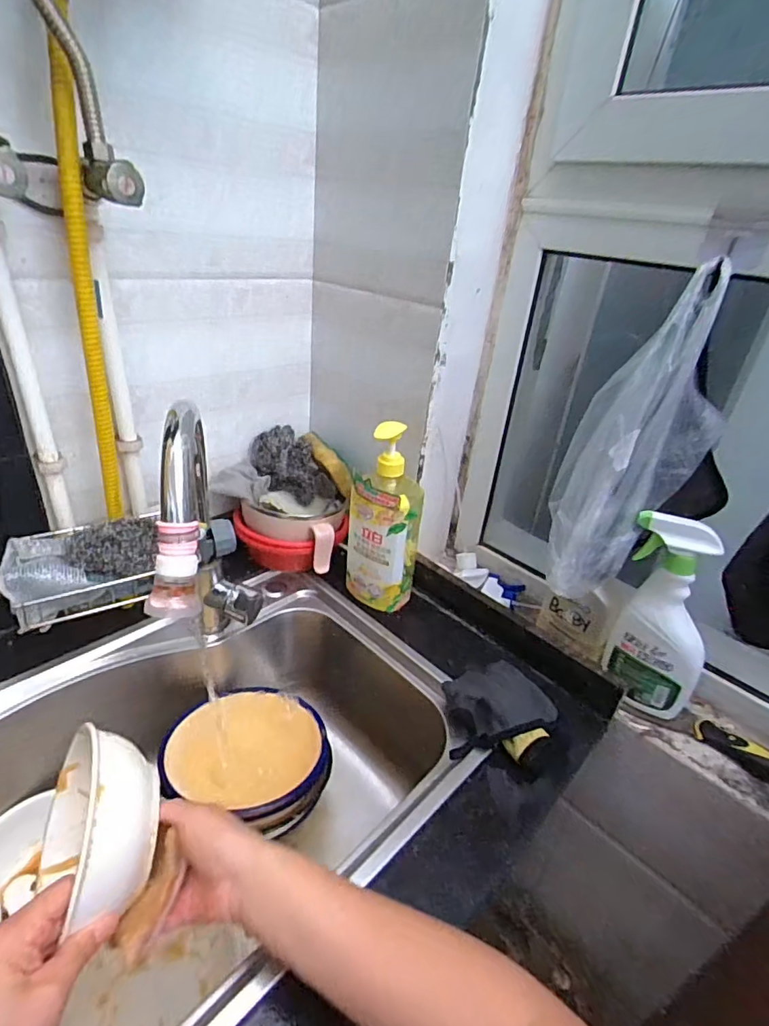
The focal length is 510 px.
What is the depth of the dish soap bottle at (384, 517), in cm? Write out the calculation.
Opposite edges: (395, 421), (374, 610)
Physical span: about 25.8 cm
Span in the image = sqrt((395 - 374)^2 + (610 - 421)^2) = 190 px
Distance = focal length * physical span / span in the image = 510 * 25.8 / 190 = 69.3 cm
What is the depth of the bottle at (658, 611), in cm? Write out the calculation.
Opposite edges: (692, 520), (642, 713)
Physical span: about 22.9 cm
Span in the image = sqrt((692 - 642)^2 + (713 - 520)^2) = 199 px
Distance = focal length * physical span / span in the image = 510 * 22.9 / 199 = 58.7 cm
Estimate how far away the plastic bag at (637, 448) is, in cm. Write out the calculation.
Opposite edges: (725, 258), (554, 593)
Physical span: about 40.4 cm
Span in the image = sqrt((725 - 554)^2 + (593 - 258)^2) = 376 px
Distance = focal length * physical span / span in the image = 510 * 40.4 / 376 = 54.8 cm
